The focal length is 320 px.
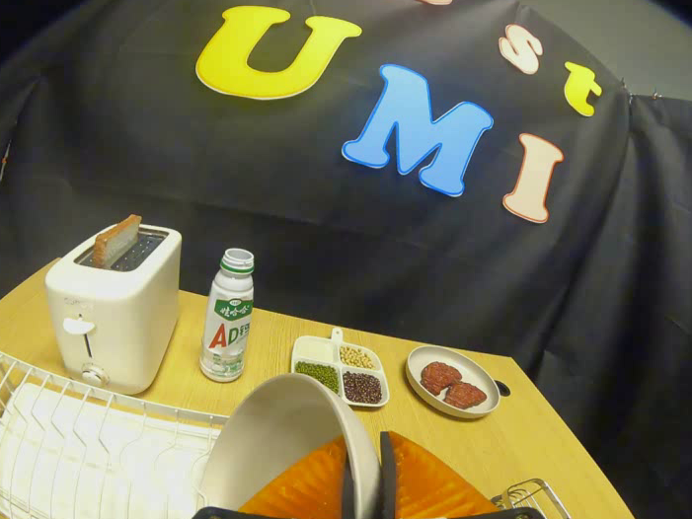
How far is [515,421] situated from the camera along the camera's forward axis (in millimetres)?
439

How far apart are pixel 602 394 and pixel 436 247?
76.0cm

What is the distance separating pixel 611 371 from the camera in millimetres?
691

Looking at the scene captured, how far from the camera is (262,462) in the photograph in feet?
0.567

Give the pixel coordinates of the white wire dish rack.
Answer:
(78, 455)

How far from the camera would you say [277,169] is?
668 mm

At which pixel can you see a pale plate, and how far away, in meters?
[280, 429], 0.180 meters

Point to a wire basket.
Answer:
(537, 502)

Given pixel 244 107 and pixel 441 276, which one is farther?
pixel 441 276

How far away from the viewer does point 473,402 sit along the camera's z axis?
0.446 metres

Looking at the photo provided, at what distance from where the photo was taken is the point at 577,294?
2.948 feet

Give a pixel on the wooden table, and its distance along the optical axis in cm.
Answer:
[522,446], 37.5 cm

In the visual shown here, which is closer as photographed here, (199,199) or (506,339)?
(199,199)

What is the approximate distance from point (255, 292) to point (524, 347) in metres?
0.913

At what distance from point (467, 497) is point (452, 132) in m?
0.838

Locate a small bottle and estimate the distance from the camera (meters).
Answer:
(225,317), 0.339 meters

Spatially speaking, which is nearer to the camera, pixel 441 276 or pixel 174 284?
pixel 174 284

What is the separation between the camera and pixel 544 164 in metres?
0.812

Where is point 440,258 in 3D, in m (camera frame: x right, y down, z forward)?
(0.247, -0.009, 0.825)

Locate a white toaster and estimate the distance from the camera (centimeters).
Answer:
[113, 312], 24.9 centimeters

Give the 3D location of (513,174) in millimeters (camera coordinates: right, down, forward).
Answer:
(461, -297, 802)

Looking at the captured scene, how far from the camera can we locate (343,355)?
1.664ft

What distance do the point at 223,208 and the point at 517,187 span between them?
30.32 inches
